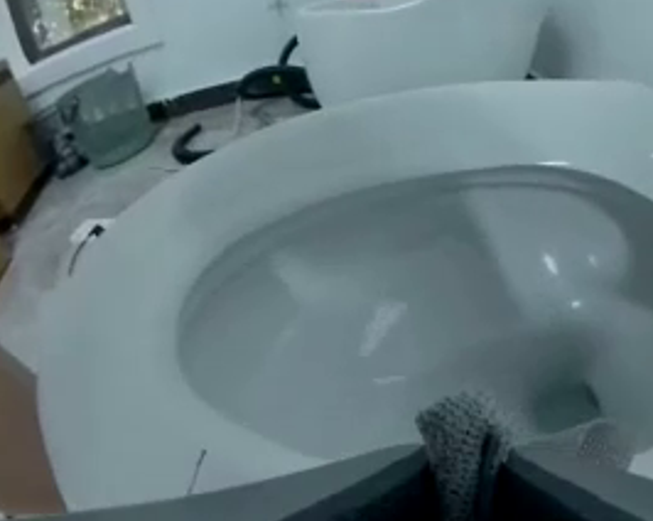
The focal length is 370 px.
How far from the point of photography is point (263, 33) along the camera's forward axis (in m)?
1.594

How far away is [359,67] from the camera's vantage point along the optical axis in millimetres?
921

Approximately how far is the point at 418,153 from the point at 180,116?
1832 mm

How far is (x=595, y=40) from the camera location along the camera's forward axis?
802 millimetres

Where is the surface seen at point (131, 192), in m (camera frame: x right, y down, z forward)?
(-0.708, -0.233, 1.377)

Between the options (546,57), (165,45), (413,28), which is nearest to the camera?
(413,28)

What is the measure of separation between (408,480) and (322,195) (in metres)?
0.205

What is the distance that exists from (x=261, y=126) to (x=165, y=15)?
739 mm

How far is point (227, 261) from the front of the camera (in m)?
0.245

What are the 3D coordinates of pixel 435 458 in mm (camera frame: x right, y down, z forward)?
(26, 54, 91)

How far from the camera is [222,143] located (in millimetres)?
1456

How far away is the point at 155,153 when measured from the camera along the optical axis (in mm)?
1565

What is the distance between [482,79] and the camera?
87.6cm

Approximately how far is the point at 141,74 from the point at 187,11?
0.379m

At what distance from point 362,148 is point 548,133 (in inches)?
5.70

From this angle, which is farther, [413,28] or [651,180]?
[413,28]

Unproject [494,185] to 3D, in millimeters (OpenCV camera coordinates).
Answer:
(127, -60, 266)

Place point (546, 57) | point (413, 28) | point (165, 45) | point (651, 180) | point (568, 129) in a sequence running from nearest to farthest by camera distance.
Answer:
1. point (651, 180)
2. point (568, 129)
3. point (413, 28)
4. point (546, 57)
5. point (165, 45)

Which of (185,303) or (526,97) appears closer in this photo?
(185,303)

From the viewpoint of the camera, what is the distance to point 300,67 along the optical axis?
4.875ft

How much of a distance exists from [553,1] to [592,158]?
1247 mm

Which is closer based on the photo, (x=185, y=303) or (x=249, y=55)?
(x=185, y=303)

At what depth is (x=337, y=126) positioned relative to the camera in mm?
280
